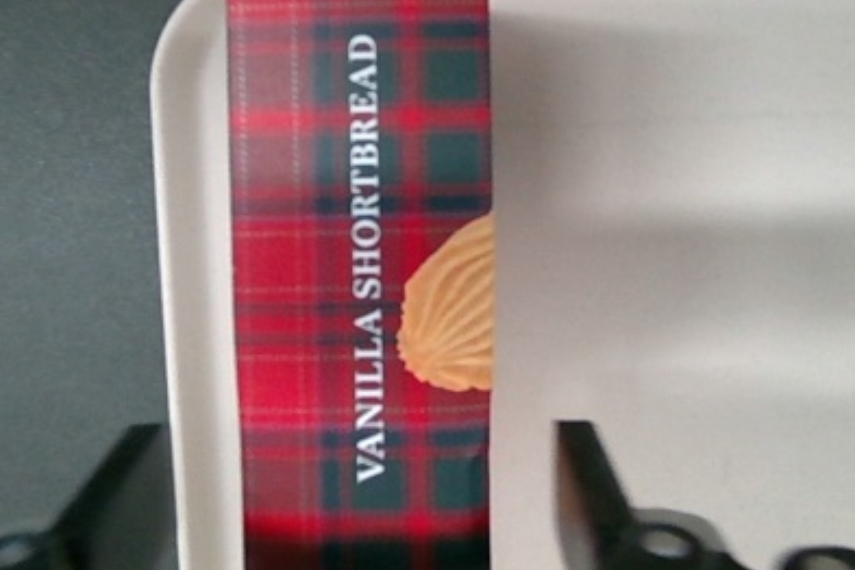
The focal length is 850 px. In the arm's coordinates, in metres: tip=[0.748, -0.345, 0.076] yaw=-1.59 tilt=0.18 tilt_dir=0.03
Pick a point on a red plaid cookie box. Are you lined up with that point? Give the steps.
Red plaid cookie box: at (362, 270)
Where the gripper would land: (354, 442)
Gap right in the picture ~ 0.004 m
Gap up in the picture ~ 0.036 m
Picture right, in the arm's axes = (cos(yaw), sin(yaw)) = (cos(-1.59), sin(-1.59)) = (-0.019, -1.000)
Picture up, in the arm's axes = (-sin(yaw), cos(yaw)) = (1.000, -0.019)
Move = gap right * picture right + gap up * picture up = 0.004 * (-0.019, -1.000) + 0.036 * (1.000, -0.019) = (0.036, -0.005) m
Target = tip + move = (0.748, -0.345) + (0.036, -0.005) = (0.784, -0.350) m
Distance to move = sqrt(0.036**2 + (-0.005)**2) = 0.036 m
Lined up (within 0.02 m)? 0.036 >= 0.02, so no
